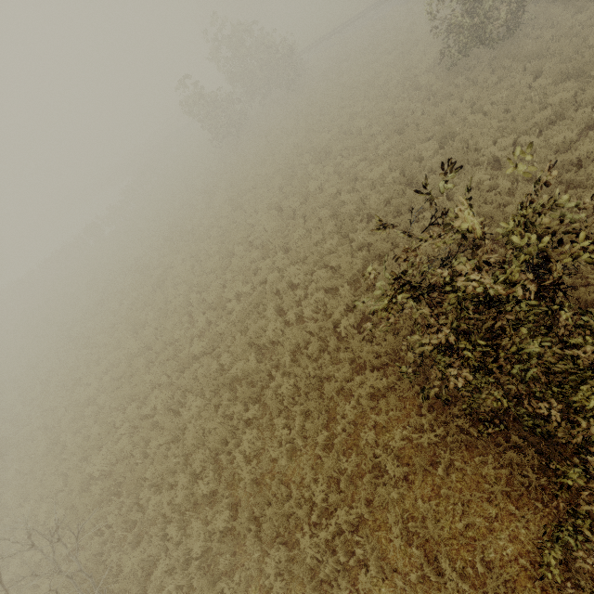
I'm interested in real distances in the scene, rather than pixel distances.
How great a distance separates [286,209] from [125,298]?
1123cm

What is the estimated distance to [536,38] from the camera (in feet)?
42.1

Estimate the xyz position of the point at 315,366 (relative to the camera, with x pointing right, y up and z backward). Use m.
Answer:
(0.50, -1.90, -8.14)

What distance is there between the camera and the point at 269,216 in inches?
560

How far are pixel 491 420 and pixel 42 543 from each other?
13.7 metres

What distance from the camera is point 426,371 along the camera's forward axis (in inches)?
270

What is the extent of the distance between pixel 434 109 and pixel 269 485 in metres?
15.6

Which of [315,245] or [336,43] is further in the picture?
[336,43]

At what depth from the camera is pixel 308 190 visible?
14.2 metres

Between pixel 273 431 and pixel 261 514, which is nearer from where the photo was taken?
pixel 261 514

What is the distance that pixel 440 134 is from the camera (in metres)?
11.3

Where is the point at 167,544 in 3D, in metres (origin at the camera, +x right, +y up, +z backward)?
(-3.21, -6.13, -7.36)

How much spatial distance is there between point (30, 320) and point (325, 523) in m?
29.8

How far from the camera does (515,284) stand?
3.01m

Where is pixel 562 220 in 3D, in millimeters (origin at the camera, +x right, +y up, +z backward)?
(2817, 811, -3146)

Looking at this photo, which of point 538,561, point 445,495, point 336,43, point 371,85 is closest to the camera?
point 538,561

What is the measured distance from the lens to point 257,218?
612 inches

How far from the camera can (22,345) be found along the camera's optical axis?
22.3m

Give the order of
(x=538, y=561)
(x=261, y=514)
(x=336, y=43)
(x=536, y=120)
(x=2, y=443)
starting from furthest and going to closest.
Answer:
(x=336, y=43)
(x=2, y=443)
(x=536, y=120)
(x=261, y=514)
(x=538, y=561)

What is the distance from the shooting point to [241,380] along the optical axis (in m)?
9.82

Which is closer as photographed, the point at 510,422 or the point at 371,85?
the point at 510,422
